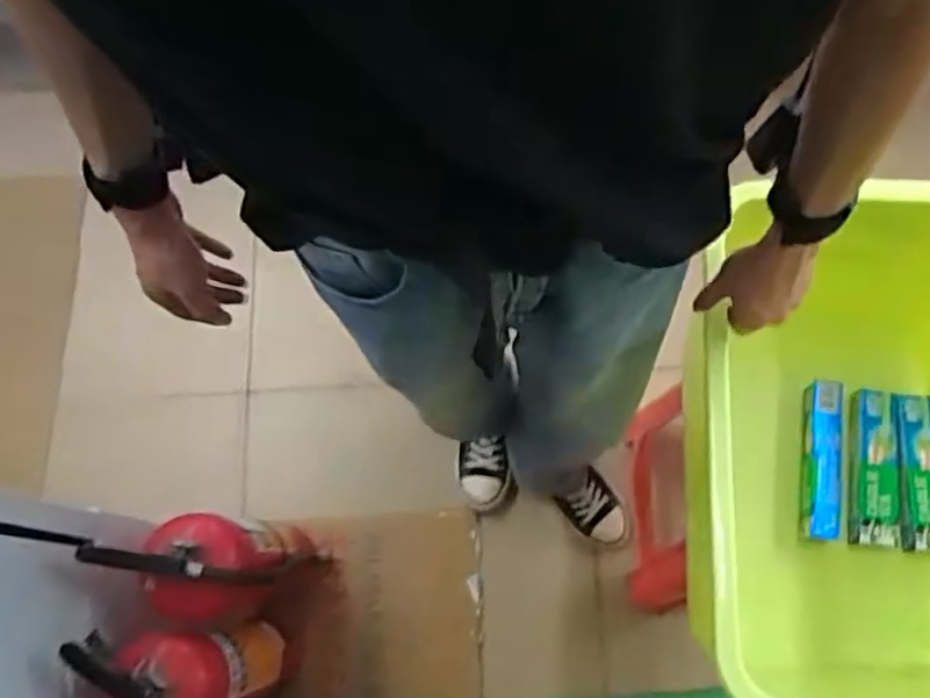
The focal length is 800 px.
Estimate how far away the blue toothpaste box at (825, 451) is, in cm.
95.0
